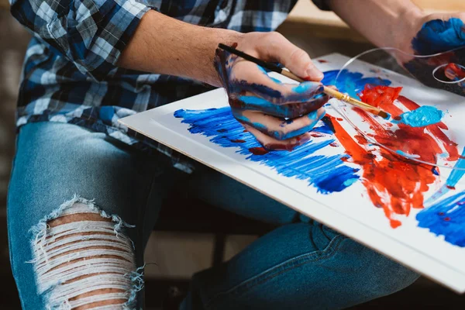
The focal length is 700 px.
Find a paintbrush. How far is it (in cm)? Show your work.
Position in the image: (298, 79)
Edge pixels: (218, 45), (388, 116)
Size in pixels = √((388 − 218)² + (116 − 45)²) = 184 px
Real size ≈ 17.5 cm
Distance from the camera = focal length × real size / size in pixels = 700 × 17.5 / 184 = 66.6 cm
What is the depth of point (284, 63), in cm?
65.6
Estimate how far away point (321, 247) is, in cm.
77.2
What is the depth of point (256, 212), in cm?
89.6
